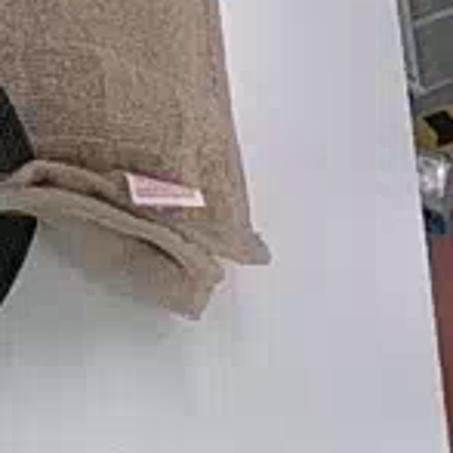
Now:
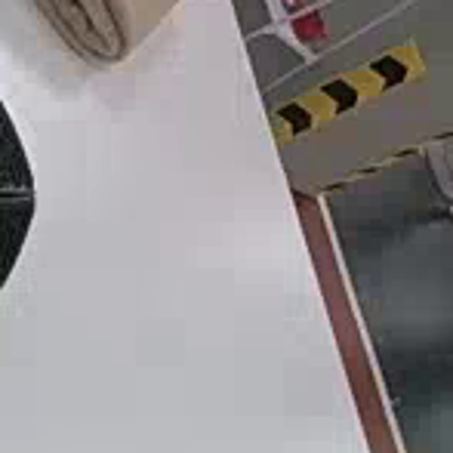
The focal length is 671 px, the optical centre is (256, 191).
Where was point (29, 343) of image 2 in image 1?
out of view
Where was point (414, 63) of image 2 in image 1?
out of view
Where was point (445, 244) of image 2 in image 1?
out of view
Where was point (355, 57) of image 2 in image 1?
out of view
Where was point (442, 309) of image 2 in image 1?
out of view
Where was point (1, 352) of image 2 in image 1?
out of view
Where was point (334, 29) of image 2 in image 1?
out of view
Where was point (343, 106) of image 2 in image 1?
out of view
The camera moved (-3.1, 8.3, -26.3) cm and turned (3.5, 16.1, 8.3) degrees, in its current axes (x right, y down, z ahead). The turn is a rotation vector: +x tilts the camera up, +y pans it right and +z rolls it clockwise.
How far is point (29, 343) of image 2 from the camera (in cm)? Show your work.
Match in image 1: out of view, so can't triangulate
Depth by eye ~ 31.3 cm
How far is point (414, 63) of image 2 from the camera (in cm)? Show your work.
Match in image 1: out of view, so can't triangulate
Depth by eye ~ 227.6 cm
